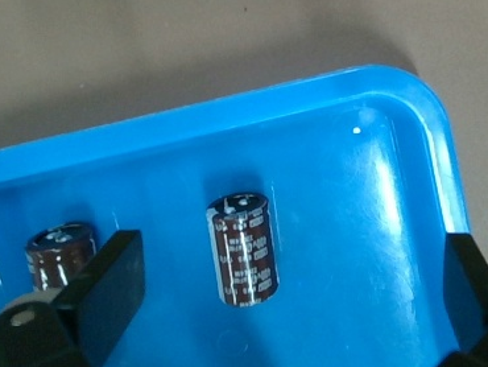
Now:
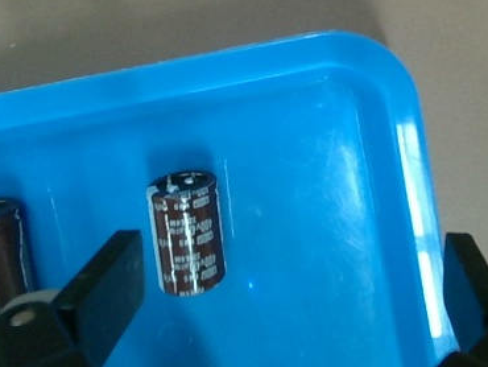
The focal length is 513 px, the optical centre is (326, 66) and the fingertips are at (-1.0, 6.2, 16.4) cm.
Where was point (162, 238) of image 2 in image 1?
[222, 255]
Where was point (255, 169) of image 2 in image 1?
[300, 189]
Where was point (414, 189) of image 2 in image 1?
[448, 204]
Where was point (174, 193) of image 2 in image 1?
[232, 214]
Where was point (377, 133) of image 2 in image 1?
[411, 154]
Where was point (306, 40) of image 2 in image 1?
[344, 75]
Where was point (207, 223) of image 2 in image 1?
[262, 240]
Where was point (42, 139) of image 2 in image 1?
[110, 169]
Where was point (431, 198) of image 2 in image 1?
[464, 212]
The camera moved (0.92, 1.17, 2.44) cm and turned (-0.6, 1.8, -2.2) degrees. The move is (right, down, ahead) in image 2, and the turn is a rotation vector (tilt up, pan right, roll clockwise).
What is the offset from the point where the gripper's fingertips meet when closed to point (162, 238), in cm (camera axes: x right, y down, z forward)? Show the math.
Match in image 1: (222, 255)
Lens distortion: small
Corrected for the turn = (222, 255) rotated by (0.6, -1.8, 2.2) degrees = (198, 246)
Disparity in x = 198 - 162 = 36 px
Pixels from centre = 198 - 326 = -128 px
Depth = (focal length · move right - pixels from centre · move ahead) / disparity = (513 · 0.92 - (-128) · 2.44) / 36 = (471.96 - (-312.32)) / 36 = 784.28 / 36 = 21.8 cm
Right of the camera = (x - centre x) · depth / focal length = (162 - 326) · 21.8 / 513 = -7.0 cm
Down from the camera = (y - centre y) · depth / focal length = (238 - 66) · 21.8 / 513 = 7.3 cm
From the fingertips = (right, down, depth) - fingertips = (-7.0, 7.3, 21.8) - (-1.0, 6.2, 16.4) = (-6.0, 1.1, 5.4) cm
Between the fingers? no
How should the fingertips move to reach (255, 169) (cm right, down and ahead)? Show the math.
Match in image 1: (300, 189)
Lens distortion: small
Corrected for the turn = (300, 189) rotated by (0.6, -1.8, 2.2) degrees = (279, 182)
Disparity in x = 279 - 255 = 24 px
Pixels from centre = 279 - 326 = -47 px
Depth = (focal length · move right - pixels from centre · move ahead) / disparity = (513 · 0.92 - (-47) · 2.44) / 24 = (471.96 - (-114.68)) / 24 = 586.64 / 24 = 24.4 cm
Right of the camera = (x - centre x) · depth / focal length = (255 - 326) · 24.4 / 513 = -3.4 cm
Down from the camera = (y - centre y) · depth / focal length = (169 - 66) · 24.4 / 513 = 4.9 cm
From the fingertips = (right, down, depth) - fingertips = (-3.4, 4.9, 24.4) - (-1.0, 6.2, 16.4) = (-2.4, -1.3, 8.0) cm
Between the fingers? no
